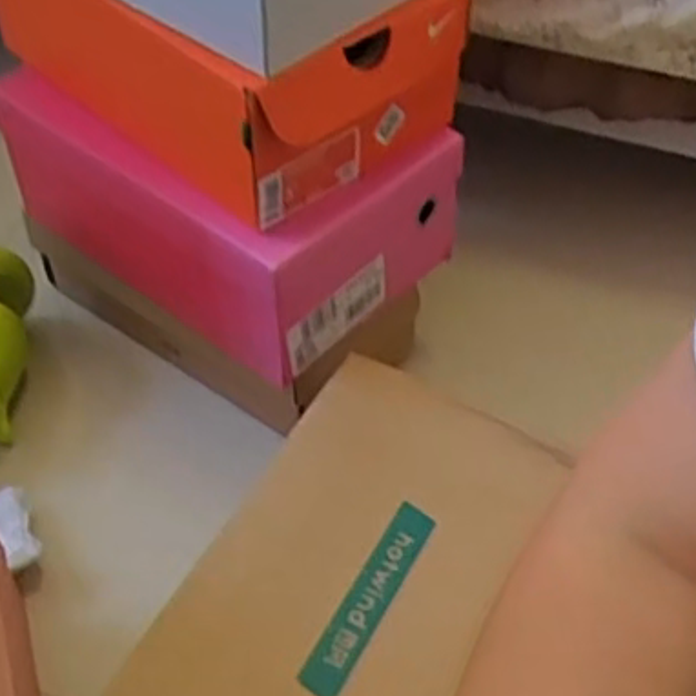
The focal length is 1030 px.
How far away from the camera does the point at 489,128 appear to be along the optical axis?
941 mm

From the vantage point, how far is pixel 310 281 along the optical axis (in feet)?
2.360

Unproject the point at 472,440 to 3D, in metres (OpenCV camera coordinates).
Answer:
(0.082, 0.061, 0.676)

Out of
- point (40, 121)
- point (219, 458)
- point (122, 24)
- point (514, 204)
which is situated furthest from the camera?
point (514, 204)

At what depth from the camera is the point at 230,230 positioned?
0.670 m

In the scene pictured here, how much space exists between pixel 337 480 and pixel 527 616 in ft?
1.195

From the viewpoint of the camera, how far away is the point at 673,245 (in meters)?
0.998

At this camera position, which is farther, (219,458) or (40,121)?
(219,458)

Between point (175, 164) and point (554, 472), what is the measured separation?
32.2 cm

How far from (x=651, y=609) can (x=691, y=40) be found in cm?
60.3

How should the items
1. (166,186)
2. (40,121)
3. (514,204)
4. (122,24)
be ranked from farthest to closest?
1. (514,204)
2. (40,121)
3. (166,186)
4. (122,24)

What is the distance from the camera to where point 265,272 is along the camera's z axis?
653 millimetres

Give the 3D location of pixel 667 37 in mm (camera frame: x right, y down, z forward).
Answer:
(239, -232, 777)

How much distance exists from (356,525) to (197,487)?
21.3 centimetres

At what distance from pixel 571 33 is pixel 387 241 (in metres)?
0.231

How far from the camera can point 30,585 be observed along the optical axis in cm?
74.2

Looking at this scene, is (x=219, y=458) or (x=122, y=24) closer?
(x=122, y=24)

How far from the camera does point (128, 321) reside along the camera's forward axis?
34.48 inches

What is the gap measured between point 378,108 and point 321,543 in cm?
28.4

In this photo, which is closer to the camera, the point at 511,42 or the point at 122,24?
the point at 122,24

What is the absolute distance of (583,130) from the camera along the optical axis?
0.927 meters

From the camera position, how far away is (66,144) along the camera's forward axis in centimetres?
74.9

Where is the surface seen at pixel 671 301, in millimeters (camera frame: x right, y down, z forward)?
(321, -46, 1015)
